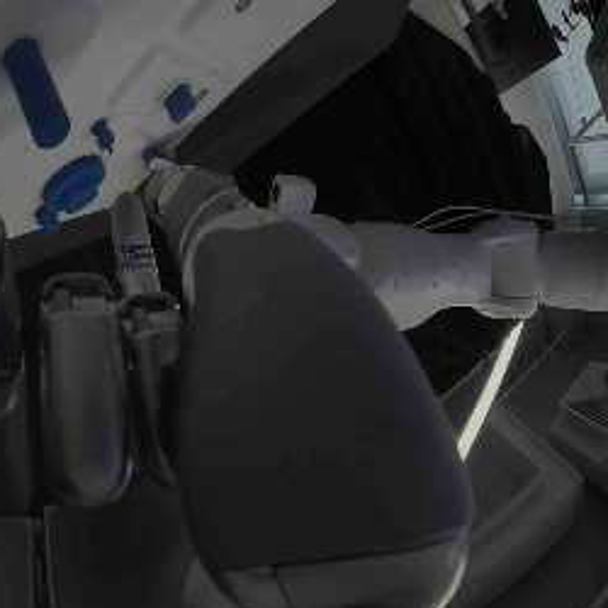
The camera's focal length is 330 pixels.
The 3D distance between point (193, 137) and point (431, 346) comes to 1404 millimetres.
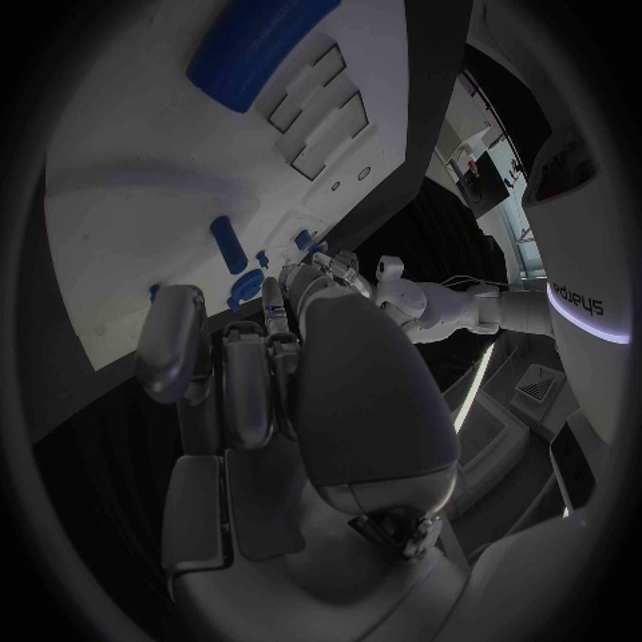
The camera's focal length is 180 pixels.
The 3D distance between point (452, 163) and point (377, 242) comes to 1076 millimetres.
